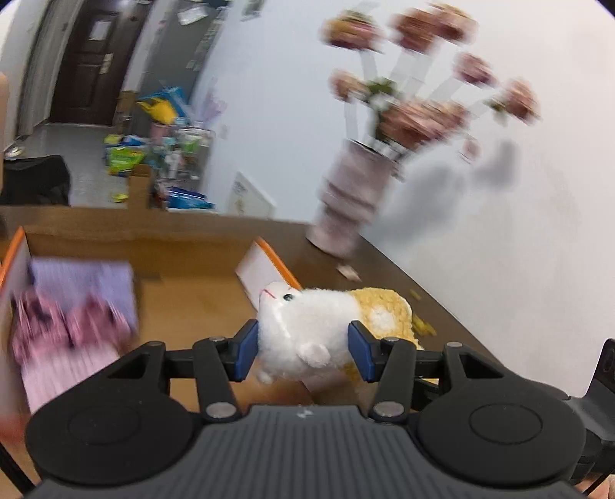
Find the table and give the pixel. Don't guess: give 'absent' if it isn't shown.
384,268
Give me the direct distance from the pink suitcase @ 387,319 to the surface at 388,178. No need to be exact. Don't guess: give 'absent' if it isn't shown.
absent
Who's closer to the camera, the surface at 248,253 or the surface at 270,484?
The surface at 270,484 is closest.
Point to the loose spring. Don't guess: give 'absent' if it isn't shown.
absent
